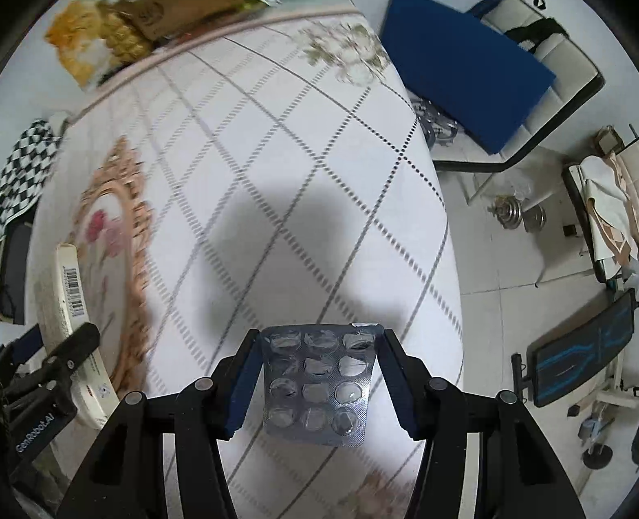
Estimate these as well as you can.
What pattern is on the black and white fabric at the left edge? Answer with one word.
Checkered
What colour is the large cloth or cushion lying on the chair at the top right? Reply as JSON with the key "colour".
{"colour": "blue"}
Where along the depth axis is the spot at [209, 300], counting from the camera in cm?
Estimated at 17.3 centimetres.
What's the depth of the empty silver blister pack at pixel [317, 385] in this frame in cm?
About 11.3 centimetres from the camera.
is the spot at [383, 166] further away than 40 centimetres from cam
No.
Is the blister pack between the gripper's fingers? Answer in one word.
Yes
